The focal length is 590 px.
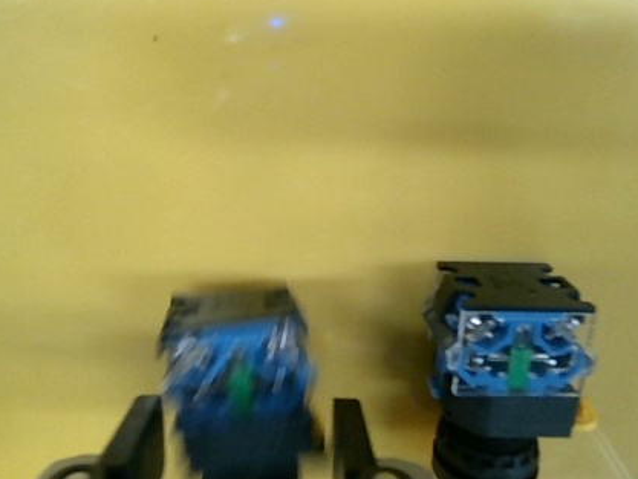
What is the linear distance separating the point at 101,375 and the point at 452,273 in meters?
0.109

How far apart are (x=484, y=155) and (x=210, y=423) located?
0.098m

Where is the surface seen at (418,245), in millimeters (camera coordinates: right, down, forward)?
(28, 2, 168)

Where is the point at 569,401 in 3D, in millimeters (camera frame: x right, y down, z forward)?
(63, 41, 153)

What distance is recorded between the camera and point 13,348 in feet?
0.575

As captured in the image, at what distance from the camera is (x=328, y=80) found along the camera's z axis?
5.89 inches

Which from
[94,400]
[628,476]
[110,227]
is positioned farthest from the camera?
[628,476]

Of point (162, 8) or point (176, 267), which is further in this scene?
point (176, 267)

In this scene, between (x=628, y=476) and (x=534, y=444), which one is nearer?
(x=534, y=444)

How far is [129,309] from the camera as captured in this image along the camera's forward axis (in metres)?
0.172

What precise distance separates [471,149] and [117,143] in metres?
0.094

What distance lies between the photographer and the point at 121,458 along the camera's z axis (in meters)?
0.126

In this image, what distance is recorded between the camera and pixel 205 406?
0.462 feet

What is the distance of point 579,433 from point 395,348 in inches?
2.75

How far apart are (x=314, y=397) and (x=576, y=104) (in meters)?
0.113

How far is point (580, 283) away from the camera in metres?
0.175

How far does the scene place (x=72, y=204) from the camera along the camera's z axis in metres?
0.159

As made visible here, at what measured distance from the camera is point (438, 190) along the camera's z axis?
0.533 ft

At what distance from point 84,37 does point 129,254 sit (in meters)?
0.059

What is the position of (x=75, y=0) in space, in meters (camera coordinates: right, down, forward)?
(-0.059, -0.058, 0.139)

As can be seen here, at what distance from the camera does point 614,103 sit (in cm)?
15.5

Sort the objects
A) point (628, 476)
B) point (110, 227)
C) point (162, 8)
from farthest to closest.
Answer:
point (628, 476), point (110, 227), point (162, 8)
